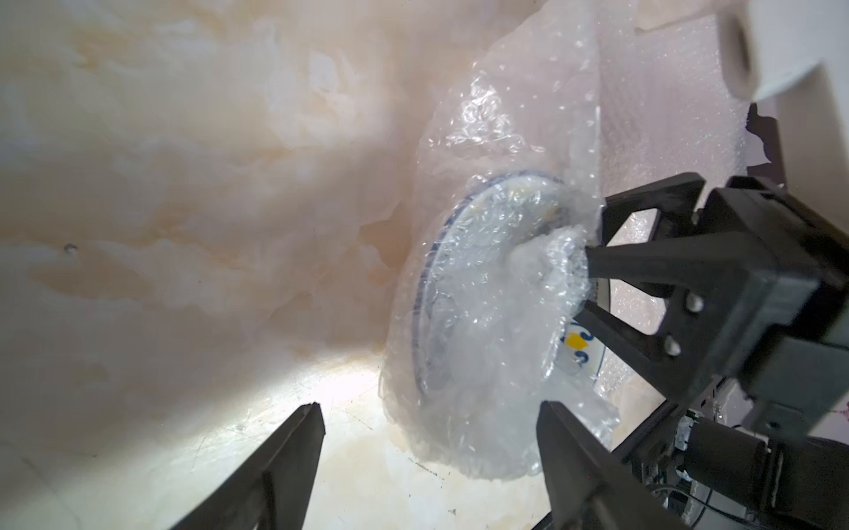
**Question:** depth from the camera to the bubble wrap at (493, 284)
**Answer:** 12.0cm.

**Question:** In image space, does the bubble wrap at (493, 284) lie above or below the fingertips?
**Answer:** Above.

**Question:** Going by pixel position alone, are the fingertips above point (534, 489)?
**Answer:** Yes.

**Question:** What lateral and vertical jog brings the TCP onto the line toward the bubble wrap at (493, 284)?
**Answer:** 2.7cm right, 2.5cm up.

